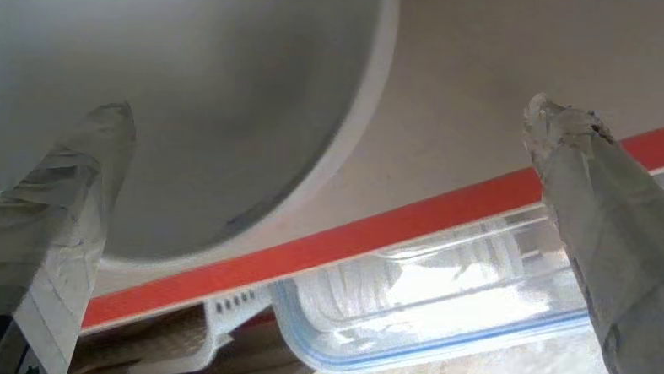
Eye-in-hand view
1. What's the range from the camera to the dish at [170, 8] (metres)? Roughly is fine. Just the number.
0.16
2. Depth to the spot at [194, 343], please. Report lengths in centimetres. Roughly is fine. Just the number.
43
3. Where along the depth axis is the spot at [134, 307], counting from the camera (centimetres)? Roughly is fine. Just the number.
18
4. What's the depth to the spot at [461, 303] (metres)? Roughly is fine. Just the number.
0.35
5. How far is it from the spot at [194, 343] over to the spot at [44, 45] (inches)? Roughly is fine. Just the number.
13
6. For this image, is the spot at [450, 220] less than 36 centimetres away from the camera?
Yes.
